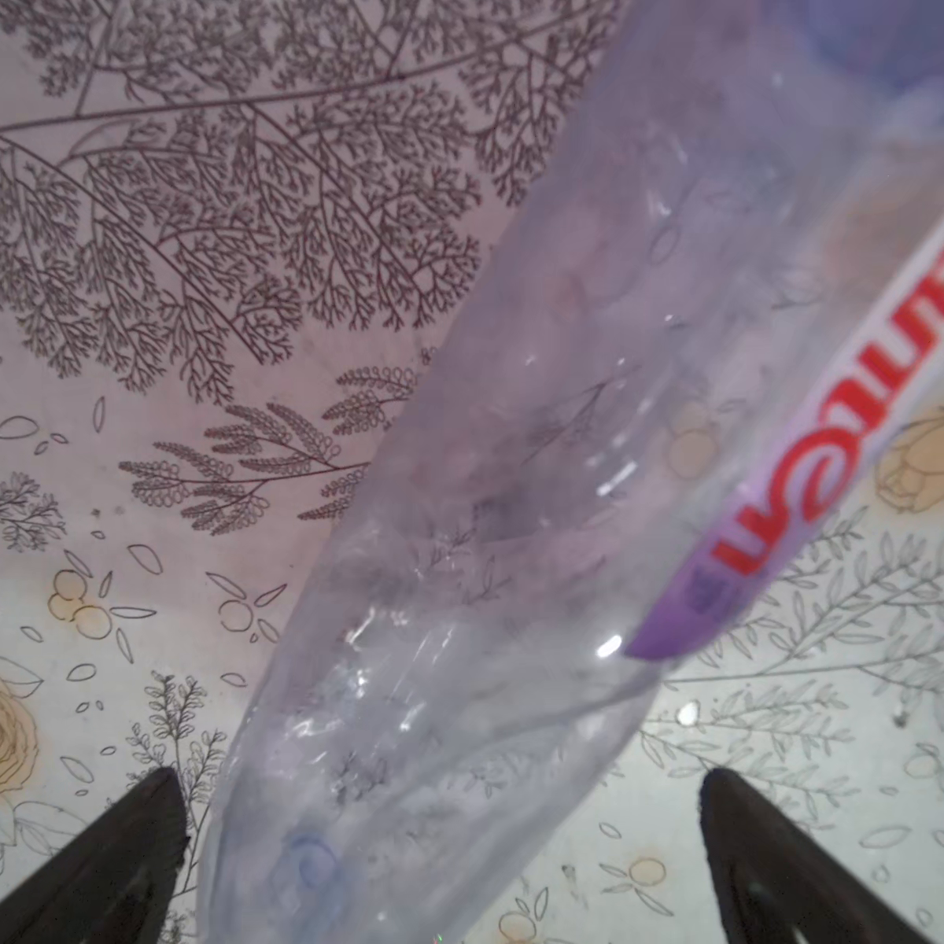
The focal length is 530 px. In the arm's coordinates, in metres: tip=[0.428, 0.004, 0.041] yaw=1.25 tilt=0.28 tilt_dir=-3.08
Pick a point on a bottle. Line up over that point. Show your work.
Bottle: at (817, 168)
Where the gripper would land: (456, 697)
Offset right in the picture: about 0.064 m
Offset up in the picture: about 0.102 m
Picture right, in the arm's axes = (cos(yaw), sin(yaw)) = (cos(1.25), sin(1.25)) = (0.315, 0.949)
Picture up, in the arm's axes = (-sin(yaw), cos(yaw)) = (-0.949, 0.315)
Move = offset right * picture right + offset up * picture up = 0.064 * (0.315, 0.949) + 0.102 * (-0.949, 0.315) = (-0.077, 0.093) m
Target = tip + move = (0.428, 0.004) + (-0.077, 0.093) = (0.351, 0.097) m
Distance to move = sqrt((-0.077)^2 + 0.093^2) = 0.121 m
Lined up already (within 0.02 m)? 0.121 >= 0.02, so no
